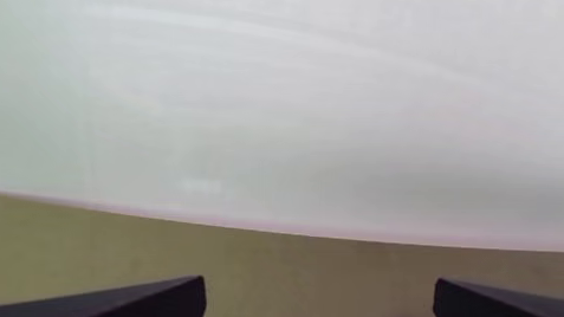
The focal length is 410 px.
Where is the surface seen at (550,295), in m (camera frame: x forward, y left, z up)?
(0.524, -0.425, -0.216)

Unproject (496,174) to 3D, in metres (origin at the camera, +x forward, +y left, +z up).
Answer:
(0.494, -0.285, -0.019)

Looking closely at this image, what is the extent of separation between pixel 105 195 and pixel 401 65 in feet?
1.192

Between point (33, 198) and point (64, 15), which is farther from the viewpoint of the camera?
point (33, 198)

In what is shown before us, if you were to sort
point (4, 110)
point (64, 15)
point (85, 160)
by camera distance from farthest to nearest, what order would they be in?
1. point (85, 160)
2. point (4, 110)
3. point (64, 15)

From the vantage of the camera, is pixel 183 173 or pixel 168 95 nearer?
pixel 168 95

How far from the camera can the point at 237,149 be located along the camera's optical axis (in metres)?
0.434

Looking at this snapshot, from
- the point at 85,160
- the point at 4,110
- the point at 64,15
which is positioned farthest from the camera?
the point at 85,160

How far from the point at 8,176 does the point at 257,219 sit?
1.070ft

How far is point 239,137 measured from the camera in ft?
1.387

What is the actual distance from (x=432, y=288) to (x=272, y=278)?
21.3 centimetres

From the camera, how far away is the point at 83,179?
0.443 metres

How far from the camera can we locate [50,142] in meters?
0.401

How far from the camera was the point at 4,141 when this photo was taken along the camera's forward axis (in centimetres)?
39.1

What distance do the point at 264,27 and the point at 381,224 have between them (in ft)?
1.069

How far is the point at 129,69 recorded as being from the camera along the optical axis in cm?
35.3

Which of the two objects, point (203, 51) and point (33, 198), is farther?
point (33, 198)

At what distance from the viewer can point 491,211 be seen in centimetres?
55.1

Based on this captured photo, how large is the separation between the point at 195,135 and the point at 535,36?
0.364m

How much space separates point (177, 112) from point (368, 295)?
0.983ft

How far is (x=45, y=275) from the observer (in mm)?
375

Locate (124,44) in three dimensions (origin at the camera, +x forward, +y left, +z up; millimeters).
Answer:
(334, 140, 102)

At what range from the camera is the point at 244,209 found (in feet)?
1.640
